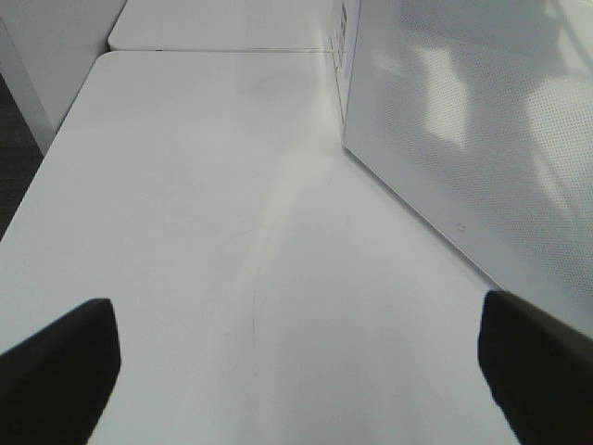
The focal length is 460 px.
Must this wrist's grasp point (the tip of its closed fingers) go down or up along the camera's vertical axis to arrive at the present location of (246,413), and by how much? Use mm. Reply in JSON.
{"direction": "down", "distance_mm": 129}

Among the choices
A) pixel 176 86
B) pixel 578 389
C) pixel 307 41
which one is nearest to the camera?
pixel 578 389

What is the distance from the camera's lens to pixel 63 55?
0.612m

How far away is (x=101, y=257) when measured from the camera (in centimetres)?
45.3

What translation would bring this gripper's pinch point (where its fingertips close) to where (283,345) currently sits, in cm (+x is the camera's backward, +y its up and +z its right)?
(-26.9, -9.0, -1.0)

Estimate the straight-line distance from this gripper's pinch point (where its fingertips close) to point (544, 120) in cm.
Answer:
28.4

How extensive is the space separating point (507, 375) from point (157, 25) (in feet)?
2.659

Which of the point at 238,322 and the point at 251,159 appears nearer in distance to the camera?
the point at 238,322

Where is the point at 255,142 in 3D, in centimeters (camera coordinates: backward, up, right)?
(-57.7, 7.6, -5.0)

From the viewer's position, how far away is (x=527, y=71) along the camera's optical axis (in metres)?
0.321

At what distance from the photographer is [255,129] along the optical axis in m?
0.595

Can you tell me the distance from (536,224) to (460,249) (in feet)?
0.326

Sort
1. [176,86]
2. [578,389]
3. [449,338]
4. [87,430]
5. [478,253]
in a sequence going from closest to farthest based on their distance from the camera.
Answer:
[578,389]
[87,430]
[449,338]
[478,253]
[176,86]

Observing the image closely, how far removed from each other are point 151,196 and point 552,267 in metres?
0.396

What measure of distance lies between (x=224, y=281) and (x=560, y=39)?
0.327 metres

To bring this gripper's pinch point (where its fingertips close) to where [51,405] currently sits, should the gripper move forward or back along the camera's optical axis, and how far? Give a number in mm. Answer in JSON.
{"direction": "back", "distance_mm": 31}

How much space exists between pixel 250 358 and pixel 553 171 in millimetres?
275

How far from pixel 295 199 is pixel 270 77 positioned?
253 millimetres

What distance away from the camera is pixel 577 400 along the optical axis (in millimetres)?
84

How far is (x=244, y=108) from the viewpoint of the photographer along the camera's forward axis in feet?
2.056

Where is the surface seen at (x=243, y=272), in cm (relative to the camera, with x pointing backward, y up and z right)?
(-44.1, -6.7, -5.0)

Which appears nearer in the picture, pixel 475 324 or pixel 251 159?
pixel 475 324

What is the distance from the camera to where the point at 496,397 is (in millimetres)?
113

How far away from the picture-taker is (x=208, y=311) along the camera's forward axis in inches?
16.23

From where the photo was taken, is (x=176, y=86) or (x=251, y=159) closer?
(x=251, y=159)

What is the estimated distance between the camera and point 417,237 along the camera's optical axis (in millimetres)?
472

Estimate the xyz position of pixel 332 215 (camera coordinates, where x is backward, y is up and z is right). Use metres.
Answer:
(-0.493, -0.014, 0.040)
